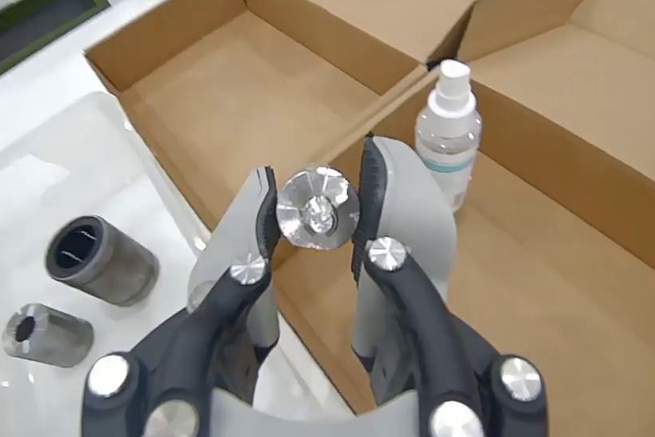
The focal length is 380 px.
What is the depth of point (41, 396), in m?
0.288
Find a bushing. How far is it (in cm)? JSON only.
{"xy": [48, 334], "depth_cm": 26.5}
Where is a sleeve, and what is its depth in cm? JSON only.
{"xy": [102, 259], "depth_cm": 26.7}
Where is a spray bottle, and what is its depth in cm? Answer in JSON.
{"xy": [448, 140], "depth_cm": 22.4}
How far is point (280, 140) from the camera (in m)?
0.383
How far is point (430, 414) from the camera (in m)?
0.058
